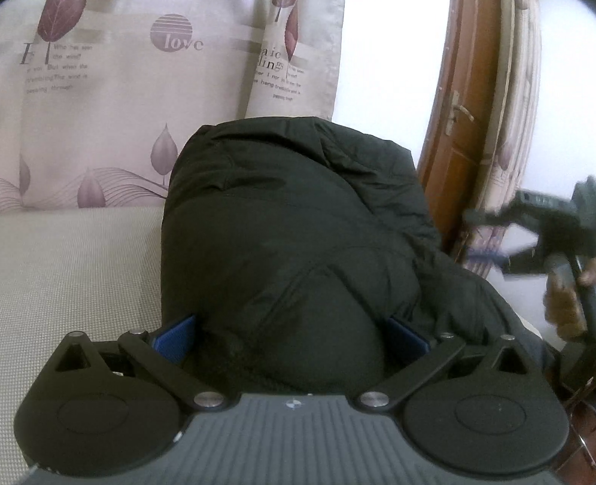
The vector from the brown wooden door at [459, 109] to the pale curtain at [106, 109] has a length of 1164 mm.
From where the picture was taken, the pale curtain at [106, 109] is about 357 mm away.
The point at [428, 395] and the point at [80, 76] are 523 mm apart.
